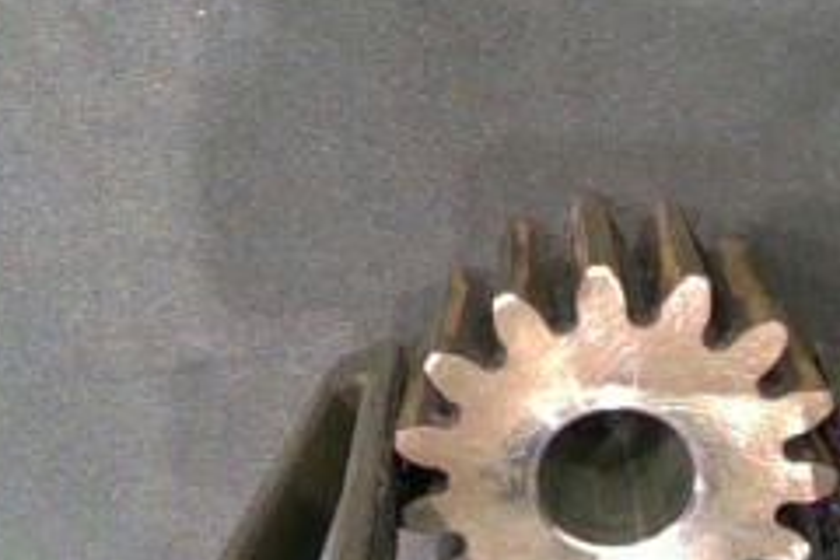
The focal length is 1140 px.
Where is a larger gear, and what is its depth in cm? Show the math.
Position in the image: (621, 491)
Endpoints: (428, 357), (811, 503)
Apparent size = sqrt((811 - 428)^2 + (503 - 357)^2) = 410 px
Physical size: about 3.9 cm
Distance from the camera = focal length * physical size / apparent size = 1140 * 3.9 / 410 = 10.8 cm
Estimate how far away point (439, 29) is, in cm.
11.6
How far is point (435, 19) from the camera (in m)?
0.116
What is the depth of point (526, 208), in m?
0.124
